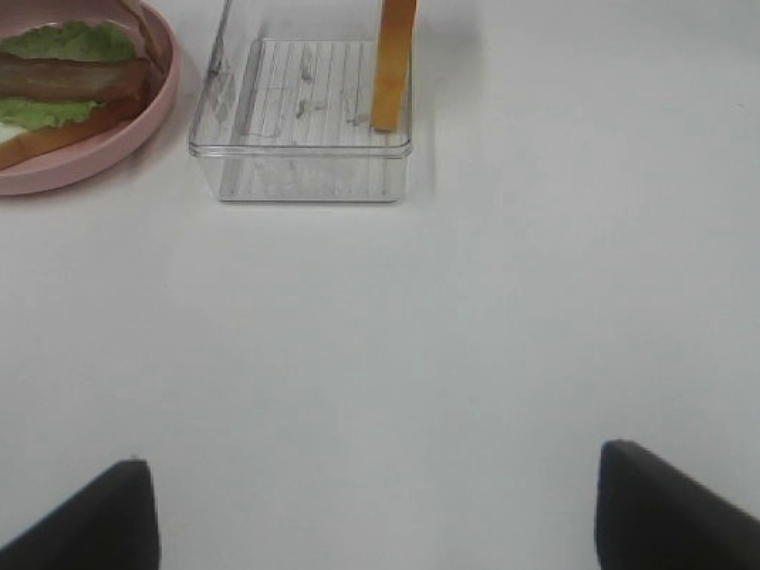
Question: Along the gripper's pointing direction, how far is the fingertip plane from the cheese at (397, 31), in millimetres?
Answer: 351 mm

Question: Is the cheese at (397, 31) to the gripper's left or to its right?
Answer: right

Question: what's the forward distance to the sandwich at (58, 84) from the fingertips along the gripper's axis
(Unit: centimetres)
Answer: 38.6 cm

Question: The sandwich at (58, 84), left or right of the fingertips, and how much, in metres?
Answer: 0.190 m left

